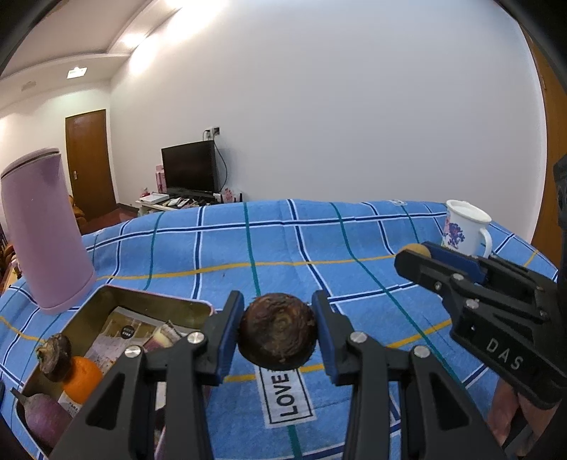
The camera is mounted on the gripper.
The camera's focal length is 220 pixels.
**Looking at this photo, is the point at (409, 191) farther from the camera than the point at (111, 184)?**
no

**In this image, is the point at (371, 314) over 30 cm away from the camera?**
no

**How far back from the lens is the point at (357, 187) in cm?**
125.2

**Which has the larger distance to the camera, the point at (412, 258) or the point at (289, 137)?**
point at (289, 137)

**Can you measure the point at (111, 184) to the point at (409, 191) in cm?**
447.2

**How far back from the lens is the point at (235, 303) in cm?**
10.4

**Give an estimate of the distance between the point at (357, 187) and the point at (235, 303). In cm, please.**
131.1

